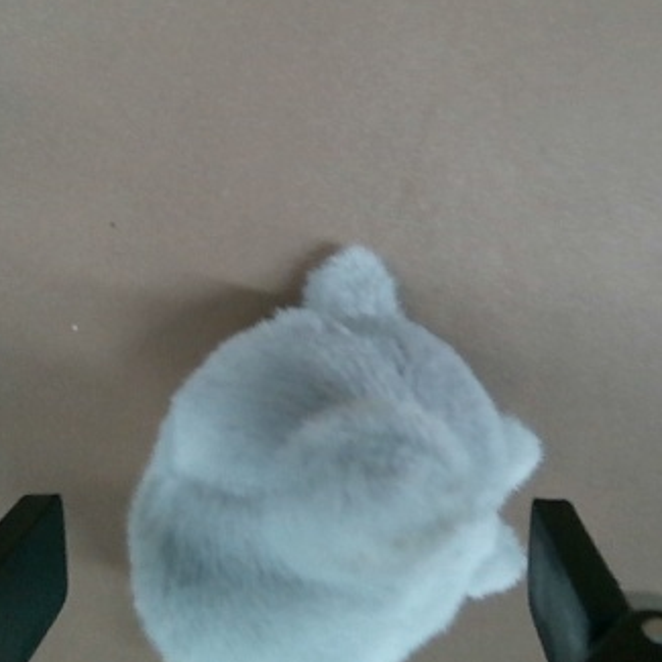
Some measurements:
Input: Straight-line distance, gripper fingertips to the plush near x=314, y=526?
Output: about 0.013 m
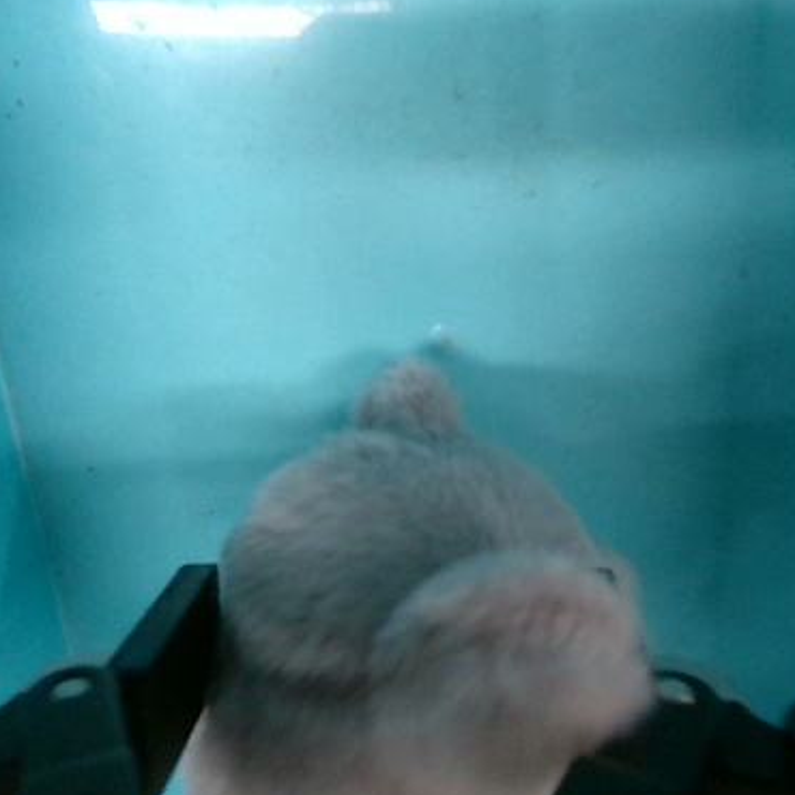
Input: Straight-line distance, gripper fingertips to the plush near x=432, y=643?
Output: about 0.042 m
